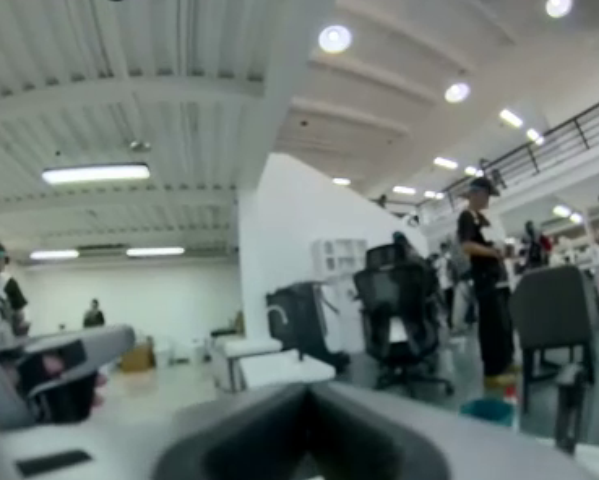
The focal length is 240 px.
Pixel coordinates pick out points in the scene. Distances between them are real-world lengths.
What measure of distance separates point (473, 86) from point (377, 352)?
6899 mm

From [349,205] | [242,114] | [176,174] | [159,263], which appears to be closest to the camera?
[242,114]

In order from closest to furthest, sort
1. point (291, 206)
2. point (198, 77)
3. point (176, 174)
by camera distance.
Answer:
1. point (198, 77)
2. point (176, 174)
3. point (291, 206)

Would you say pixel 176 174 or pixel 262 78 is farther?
pixel 176 174

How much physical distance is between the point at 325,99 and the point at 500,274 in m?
6.001

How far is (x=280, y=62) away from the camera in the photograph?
1485mm

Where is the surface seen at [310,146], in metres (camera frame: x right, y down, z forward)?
(0.343, -2.941, 7.450)

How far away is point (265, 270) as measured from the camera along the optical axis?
334.4cm

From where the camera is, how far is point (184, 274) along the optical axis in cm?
550.9

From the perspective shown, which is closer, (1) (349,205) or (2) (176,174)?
(2) (176,174)

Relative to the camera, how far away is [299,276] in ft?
12.104

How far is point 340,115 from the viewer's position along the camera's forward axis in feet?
20.536

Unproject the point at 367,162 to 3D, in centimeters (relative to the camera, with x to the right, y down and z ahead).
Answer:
(245.2, -283.0, 851.4)

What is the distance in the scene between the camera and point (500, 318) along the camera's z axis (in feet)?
4.603

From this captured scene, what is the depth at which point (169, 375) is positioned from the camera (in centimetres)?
401.5

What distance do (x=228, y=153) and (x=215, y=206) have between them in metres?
1.501

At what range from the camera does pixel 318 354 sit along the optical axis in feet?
7.894

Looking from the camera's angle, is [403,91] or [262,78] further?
[403,91]

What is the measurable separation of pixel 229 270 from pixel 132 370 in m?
3.296

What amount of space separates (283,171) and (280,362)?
11.539 feet

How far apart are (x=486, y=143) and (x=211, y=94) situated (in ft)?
22.454

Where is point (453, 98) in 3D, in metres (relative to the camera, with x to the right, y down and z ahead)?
(3.450, -3.307, 4.586)

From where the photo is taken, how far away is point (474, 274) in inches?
62.60
